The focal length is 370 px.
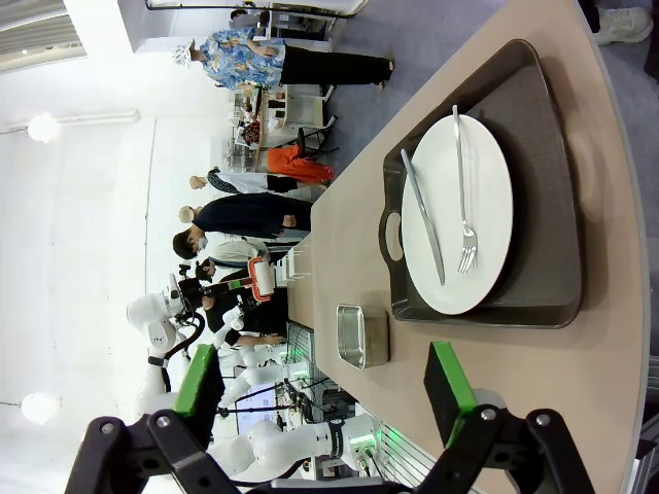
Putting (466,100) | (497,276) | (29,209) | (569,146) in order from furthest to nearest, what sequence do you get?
(29,209) → (466,100) → (497,276) → (569,146)

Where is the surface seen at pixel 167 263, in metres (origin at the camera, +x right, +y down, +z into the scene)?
(-1.933, 0.127, 4.129)

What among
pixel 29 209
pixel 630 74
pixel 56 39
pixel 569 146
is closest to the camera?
pixel 569 146

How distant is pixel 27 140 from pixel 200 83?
2364 millimetres

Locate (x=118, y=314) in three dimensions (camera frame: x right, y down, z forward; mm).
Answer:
(-2516, 726, 3905)

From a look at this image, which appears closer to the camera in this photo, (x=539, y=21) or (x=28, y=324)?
(x=539, y=21)

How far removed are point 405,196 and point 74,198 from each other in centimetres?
442.2

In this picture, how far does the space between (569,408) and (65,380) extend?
16.555 ft

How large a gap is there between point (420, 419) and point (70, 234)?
14.676 ft

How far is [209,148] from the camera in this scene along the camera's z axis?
425.5 centimetres

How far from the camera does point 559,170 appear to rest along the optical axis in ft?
1.006

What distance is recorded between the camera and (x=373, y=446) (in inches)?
42.56

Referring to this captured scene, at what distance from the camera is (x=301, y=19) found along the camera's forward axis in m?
3.641

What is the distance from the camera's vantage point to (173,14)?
320.0cm

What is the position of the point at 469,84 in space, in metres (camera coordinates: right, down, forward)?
(0.167, -0.204, 0.400)

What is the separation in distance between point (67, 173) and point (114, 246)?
109.7 cm

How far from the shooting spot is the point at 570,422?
0.283 metres

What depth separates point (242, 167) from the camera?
4.429 metres

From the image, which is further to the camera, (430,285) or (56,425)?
(56,425)

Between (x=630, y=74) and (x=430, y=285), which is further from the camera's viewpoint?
(x=630, y=74)

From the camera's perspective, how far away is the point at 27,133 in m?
3.356

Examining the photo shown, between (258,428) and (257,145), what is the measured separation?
144.13 inches

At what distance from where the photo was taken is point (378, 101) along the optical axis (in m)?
2.779
